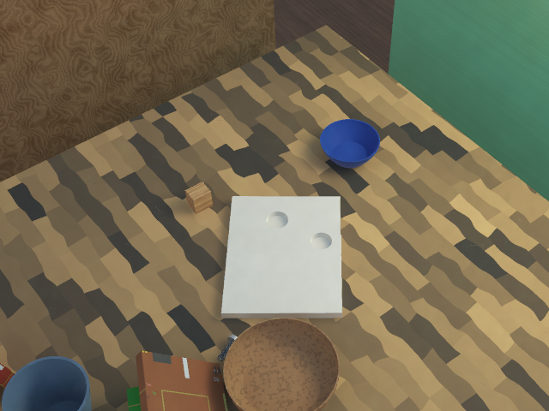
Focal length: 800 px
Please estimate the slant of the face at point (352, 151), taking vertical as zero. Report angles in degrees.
90
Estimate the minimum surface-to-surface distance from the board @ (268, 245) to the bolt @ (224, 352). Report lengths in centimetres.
3
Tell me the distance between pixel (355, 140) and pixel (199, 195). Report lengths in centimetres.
25
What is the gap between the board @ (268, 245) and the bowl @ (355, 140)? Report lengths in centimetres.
5
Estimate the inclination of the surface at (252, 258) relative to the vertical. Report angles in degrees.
90
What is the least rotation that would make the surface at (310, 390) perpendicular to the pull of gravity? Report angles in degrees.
0
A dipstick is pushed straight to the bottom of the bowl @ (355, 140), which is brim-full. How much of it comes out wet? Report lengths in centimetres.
3
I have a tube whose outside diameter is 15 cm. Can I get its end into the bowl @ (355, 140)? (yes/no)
No.
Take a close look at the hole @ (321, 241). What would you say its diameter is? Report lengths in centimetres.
3
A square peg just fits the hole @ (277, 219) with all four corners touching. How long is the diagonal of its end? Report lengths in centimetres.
3
